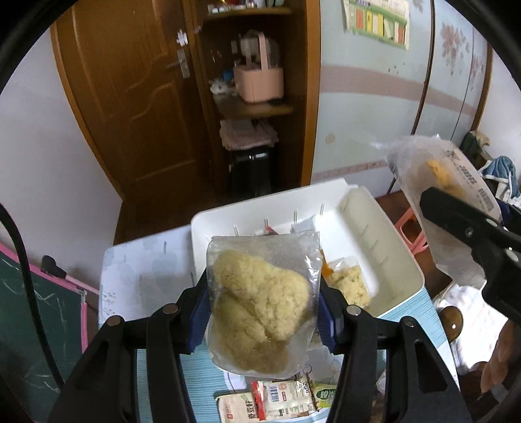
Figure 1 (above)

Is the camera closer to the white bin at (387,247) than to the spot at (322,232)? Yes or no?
Yes
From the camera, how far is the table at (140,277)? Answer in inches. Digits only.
13.9
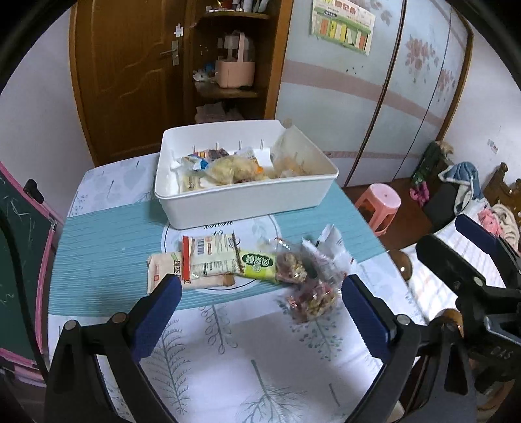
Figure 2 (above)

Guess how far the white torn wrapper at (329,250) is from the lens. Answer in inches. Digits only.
10.4
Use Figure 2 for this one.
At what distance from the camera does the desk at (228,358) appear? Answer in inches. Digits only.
8.3
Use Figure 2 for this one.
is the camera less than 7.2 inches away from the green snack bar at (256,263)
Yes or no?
No
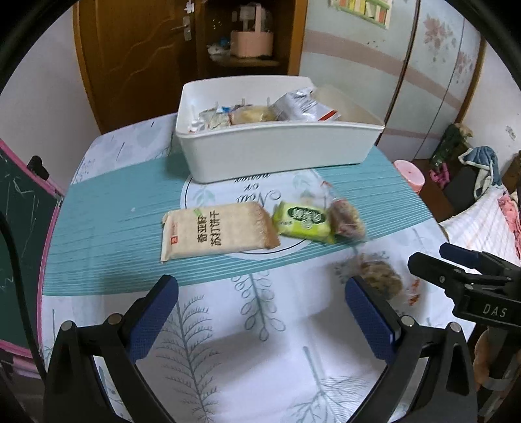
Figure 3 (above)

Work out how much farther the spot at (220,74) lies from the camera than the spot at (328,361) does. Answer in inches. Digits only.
37.7
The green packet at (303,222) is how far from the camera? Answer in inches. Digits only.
8.7
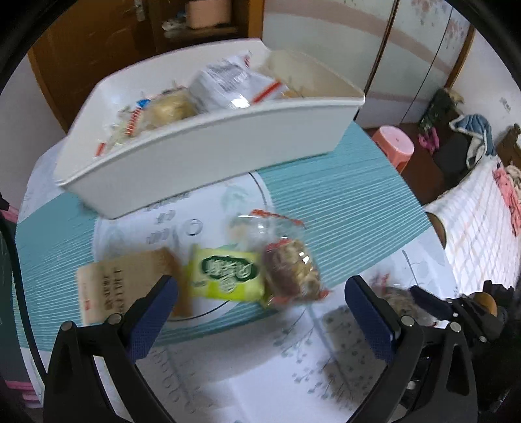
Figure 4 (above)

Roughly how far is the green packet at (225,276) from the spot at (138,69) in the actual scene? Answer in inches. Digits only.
13.5
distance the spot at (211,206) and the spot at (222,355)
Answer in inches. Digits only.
5.4
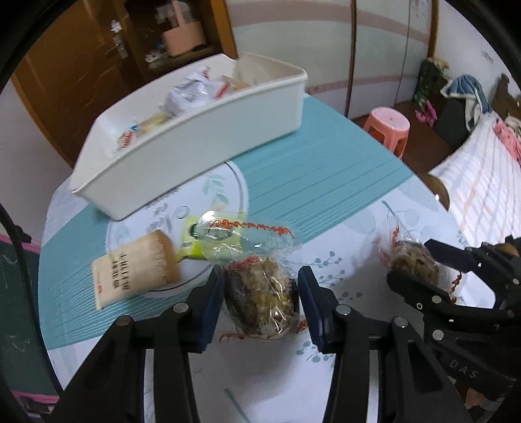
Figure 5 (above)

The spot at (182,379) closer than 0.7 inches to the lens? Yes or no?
No
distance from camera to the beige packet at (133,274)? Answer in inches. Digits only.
6.9
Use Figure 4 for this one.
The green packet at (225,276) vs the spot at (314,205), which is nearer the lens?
green packet at (225,276)
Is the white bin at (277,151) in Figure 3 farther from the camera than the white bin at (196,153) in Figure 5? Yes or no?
Yes
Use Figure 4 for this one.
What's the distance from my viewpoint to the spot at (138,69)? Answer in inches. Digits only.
8.3
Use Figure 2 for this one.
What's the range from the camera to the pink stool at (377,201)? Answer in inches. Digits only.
41.8
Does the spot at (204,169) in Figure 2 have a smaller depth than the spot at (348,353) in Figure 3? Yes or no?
No
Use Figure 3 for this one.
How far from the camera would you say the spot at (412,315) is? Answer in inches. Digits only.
6.7
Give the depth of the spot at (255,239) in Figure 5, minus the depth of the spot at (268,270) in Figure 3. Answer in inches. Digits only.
-3.1
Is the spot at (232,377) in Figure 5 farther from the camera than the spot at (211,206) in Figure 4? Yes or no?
No
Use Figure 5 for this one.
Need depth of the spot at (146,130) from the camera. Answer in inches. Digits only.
8.8
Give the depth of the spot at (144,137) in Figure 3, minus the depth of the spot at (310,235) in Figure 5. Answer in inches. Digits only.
6.5
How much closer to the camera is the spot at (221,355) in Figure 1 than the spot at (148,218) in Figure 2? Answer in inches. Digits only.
9.8
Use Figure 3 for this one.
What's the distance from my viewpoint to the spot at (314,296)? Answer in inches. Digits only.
7.5
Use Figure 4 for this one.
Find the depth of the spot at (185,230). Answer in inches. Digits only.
7.1
